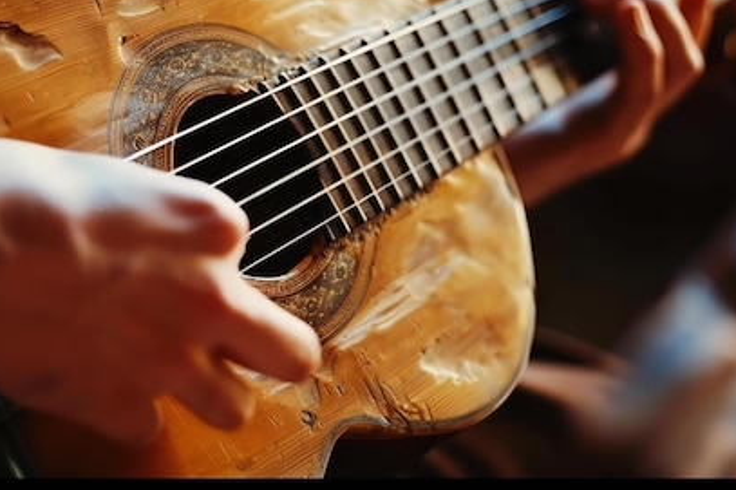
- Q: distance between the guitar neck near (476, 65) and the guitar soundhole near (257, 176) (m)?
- roughly 0.183 meters
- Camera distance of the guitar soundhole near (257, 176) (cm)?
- roughly 73.6 centimeters
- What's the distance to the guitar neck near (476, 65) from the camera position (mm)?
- roughly 852 millimeters
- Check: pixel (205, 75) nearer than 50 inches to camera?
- yes
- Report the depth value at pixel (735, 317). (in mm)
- roughly 1110 millimeters
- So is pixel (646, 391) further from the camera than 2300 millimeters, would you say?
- no
